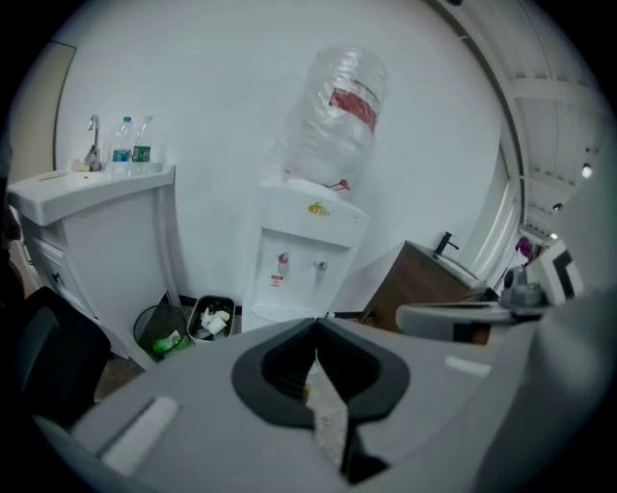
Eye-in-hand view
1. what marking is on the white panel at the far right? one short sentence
It has a thick black angular marking on it.
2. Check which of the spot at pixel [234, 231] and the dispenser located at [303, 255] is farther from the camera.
the spot at pixel [234, 231]
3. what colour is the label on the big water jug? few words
Red
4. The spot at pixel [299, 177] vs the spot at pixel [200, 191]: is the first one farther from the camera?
No
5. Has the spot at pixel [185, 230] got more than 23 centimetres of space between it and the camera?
Yes
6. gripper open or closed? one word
Closed
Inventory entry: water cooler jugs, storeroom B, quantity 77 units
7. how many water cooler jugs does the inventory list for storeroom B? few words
77 units
